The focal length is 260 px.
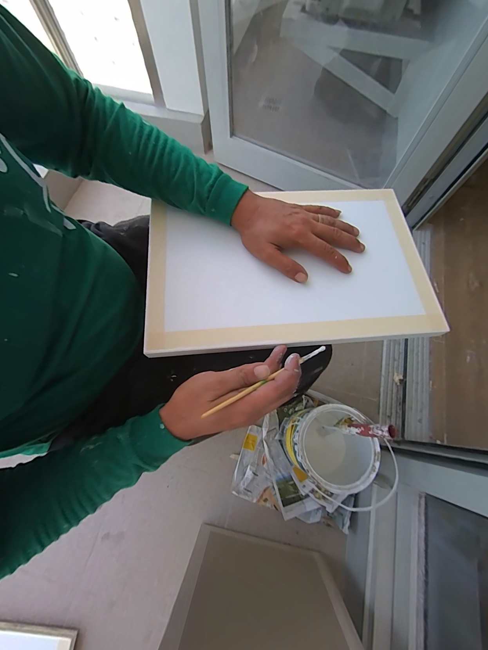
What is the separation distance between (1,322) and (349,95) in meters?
1.342

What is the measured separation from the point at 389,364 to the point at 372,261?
51.0 cm

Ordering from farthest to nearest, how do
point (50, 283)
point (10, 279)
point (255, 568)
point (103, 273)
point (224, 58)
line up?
1. point (224, 58)
2. point (255, 568)
3. point (103, 273)
4. point (50, 283)
5. point (10, 279)

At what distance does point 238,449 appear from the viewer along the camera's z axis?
70.0 centimetres

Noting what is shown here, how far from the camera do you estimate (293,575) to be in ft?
1.772

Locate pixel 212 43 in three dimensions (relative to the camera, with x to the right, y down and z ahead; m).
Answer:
(-0.093, -0.822, 0.748)

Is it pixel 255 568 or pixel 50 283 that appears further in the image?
pixel 255 568

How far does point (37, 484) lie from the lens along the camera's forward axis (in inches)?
10.80

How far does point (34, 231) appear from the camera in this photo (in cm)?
23.8

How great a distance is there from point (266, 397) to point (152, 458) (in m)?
0.137

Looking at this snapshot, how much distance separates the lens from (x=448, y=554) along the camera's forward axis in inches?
24.54

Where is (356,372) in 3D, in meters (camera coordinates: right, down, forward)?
(0.344, 0.146, 0.786)

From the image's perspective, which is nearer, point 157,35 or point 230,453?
point 230,453

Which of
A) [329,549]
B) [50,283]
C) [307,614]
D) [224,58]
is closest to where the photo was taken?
[50,283]

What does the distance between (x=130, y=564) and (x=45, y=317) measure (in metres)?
0.695

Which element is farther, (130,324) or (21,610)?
(21,610)

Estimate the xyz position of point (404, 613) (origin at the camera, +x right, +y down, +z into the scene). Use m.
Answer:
(0.288, 0.517, 0.460)

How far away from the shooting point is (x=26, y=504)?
25.7 centimetres

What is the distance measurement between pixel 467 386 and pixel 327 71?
1.205 m

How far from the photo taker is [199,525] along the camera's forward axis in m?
0.640

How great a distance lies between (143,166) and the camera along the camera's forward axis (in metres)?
0.328

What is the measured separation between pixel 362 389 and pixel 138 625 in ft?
2.571

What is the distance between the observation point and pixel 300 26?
898 mm
